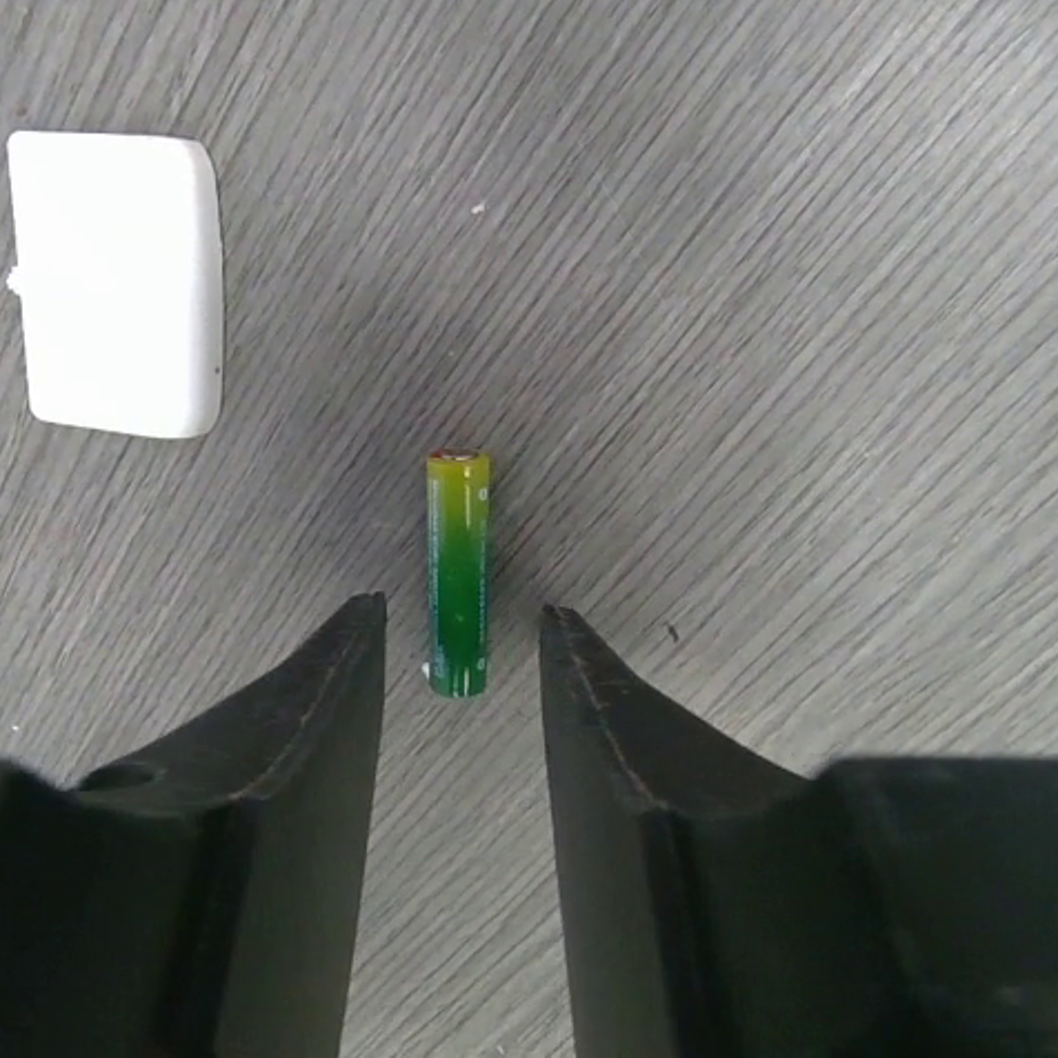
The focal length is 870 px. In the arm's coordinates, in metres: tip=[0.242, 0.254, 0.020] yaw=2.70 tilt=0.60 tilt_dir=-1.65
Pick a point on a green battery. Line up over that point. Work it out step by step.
Green battery: pixel (461, 474)
Spot straight below the gripper: (460, 628)
Gap right in the picture ~ 0.000 m
Gap up in the picture ~ 0.028 m
Picture right, in the arm's axes = (cos(yaw), sin(yaw)) = (cos(2.70), sin(2.70)) = (-0.904, 0.427)
Picture up, in the arm's axes = (-sin(yaw), cos(yaw)) = (-0.427, -0.904)
Move = gap right * picture right + gap up * picture up = 0.000 * (-0.904, 0.427) + 0.028 * (-0.427, -0.904) = (-0.012, -0.025) m
Target = tip + move = (0.242, 0.254) + (-0.012, -0.025) = (0.230, 0.229) m
Distance to move = sqrt((-0.012)**2 + (-0.025)**2) = 0.028 m
Already lined up (within 0.02 m)? 0.028 >= 0.02, so no
